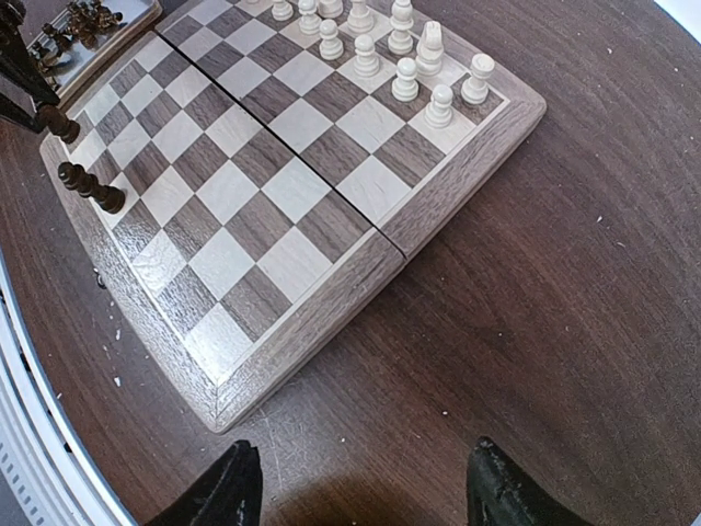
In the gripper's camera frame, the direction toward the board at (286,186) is up.
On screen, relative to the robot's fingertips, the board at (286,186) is higher.
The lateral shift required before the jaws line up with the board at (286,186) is 4.1 centimetres to the left.
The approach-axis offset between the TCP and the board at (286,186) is 13.9 centimetres.
